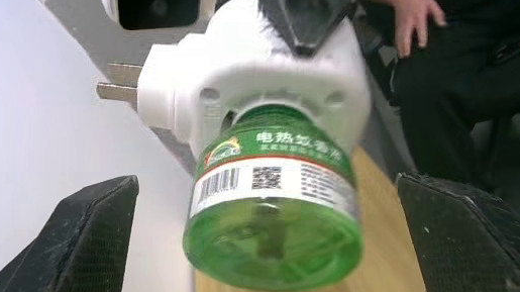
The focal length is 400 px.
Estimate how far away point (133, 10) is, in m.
0.176
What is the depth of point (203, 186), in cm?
9.1
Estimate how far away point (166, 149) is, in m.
0.770
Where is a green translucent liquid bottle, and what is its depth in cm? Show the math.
Position in the image: (273, 225)
Edge pixels: (192, 199), (355, 199)
Size in the image = 355 − 192 = 163 px
Real size ≈ 3.7 cm
Distance from the camera = focal length × real size ÷ size in the image = 400 × 3.7 ÷ 163 = 9.1 cm
